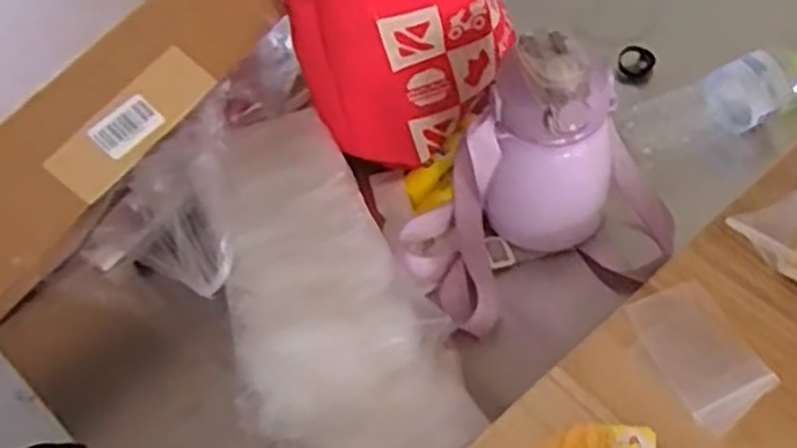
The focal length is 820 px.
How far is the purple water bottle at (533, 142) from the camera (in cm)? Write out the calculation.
Opposite edges: (545, 32), (535, 252)
Real size: about 17.6 cm
Apparent size = sqrt((545 - 535)^2 + (252 - 32)^2) = 220 px
Distance from the camera = focal length * real size / apparent size = 820 * 17.6 / 220 = 65.6 cm
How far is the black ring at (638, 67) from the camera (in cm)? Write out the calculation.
Opposite edges: (636, 45), (636, 86)
Real size: about 4.2 cm
Apparent size = 86 - 45 = 41 px
Distance from the camera = focal length * real size / apparent size = 820 * 4.2 / 41 = 84.0 cm
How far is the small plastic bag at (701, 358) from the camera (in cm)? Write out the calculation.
Opposite edges: (627, 304), (732, 427)
Real size: about 11.4 cm
Apparent size = sqrt((732 - 627)^2 + (427 - 304)^2) = 162 px
Distance from the camera = focal length * real size / apparent size = 820 * 11.4 / 162 = 57.7 cm
